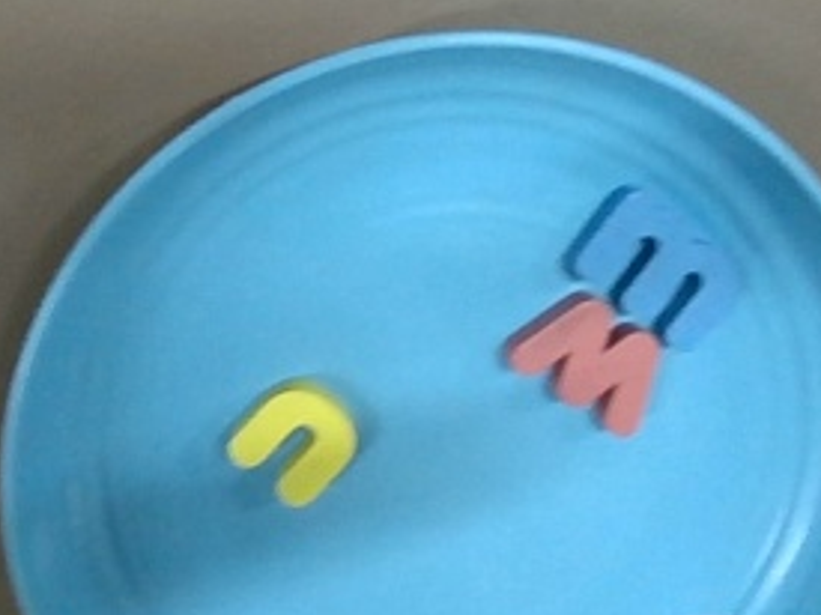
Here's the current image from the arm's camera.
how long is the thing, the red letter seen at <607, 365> About 1.2 inches
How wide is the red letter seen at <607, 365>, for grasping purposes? About 0.8 inches
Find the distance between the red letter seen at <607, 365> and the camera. About 10.3 inches
